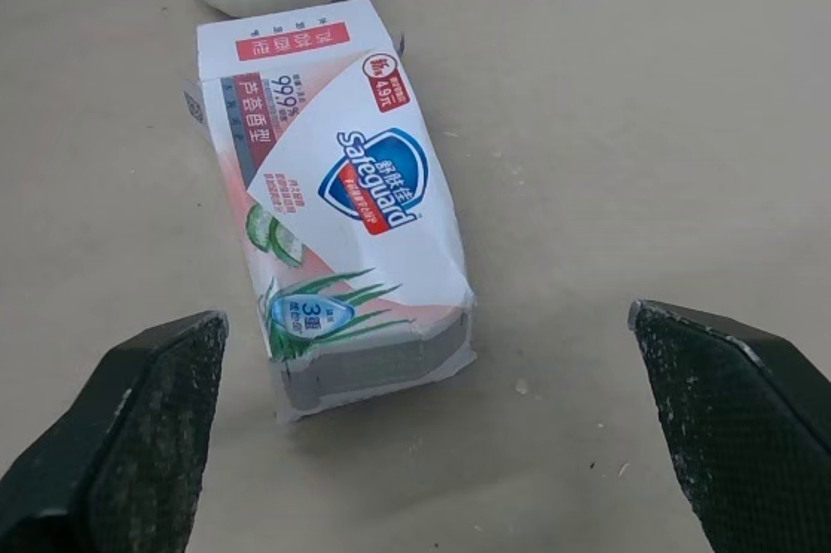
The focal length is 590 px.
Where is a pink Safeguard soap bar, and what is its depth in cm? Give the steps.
Location: (333, 179)
Edges: (242, 224), (441, 174)
Apparent size = √((441 − 242)² + (224 − 174)²) = 205 px
True size ≈ 5.1 cm
Distance from the camera = focal length × true size / apparent size = 590 × 5.1 / 205 = 14.7 cm
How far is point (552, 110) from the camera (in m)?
0.201
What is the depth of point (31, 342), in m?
0.159
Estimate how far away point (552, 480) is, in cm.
13.9
